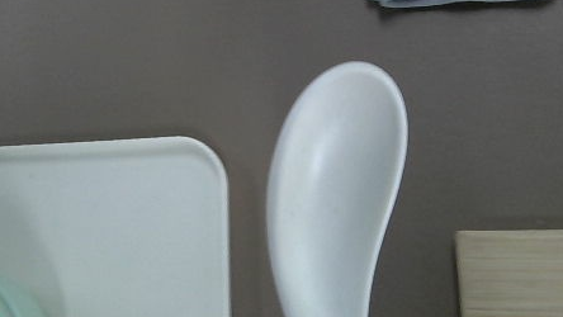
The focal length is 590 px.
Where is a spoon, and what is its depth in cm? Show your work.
Position in the image: (337, 162)
Edges: (267, 224), (380, 242)
Apparent size = √((380 - 267)² + (242 - 224)²) = 114 px
Real size ≈ 3.2 cm
Distance = focal length × real size / apparent size = 590 × 3.2 / 114 = 16.6 cm
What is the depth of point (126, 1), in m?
0.432
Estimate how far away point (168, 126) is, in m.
0.406
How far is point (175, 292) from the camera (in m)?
0.384
